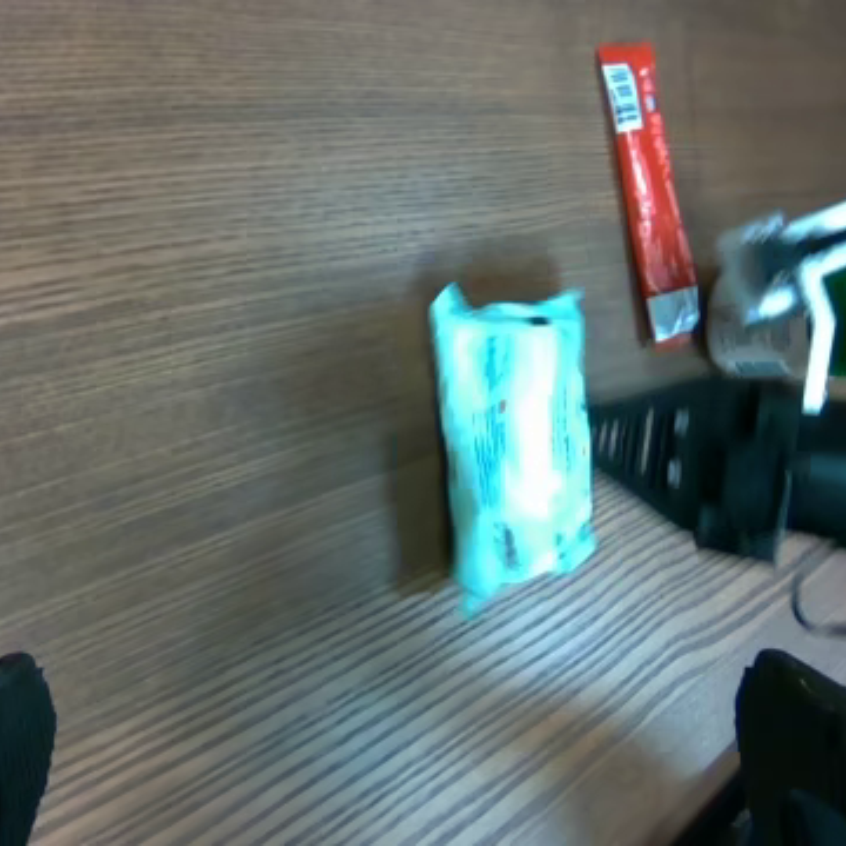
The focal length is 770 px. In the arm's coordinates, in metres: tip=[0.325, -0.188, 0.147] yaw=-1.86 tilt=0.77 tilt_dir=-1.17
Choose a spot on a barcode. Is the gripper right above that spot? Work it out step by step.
Barcode: at (619, 71)
Going straight down, the gripper lands at: (68, 534)
Error right in the picture: about 0.252 m
Error up in the picture: about 0.209 m
Picture right, in the arm's axes = (cos(yaw), sin(yaw)) = (cos(-1.86), sin(-1.86)) = (-0.285, -0.958)
Picture up, in the arm's axes = (-sin(yaw), cos(yaw)) = (0.958, -0.285)
Move = error right * picture right + error up * picture up = 0.252 * (-0.285, -0.958) + 0.209 * (0.958, -0.285) = (0.128, -0.301) m
Goal = tip + move = (0.325, -0.188) + (0.128, -0.301) = (0.453, -0.489) m
Distance to move = sqrt(0.128^2 + (-0.301)^2) = 0.327 m
Lined up (within 0.02 m)? 0.327 >= 0.02, so no
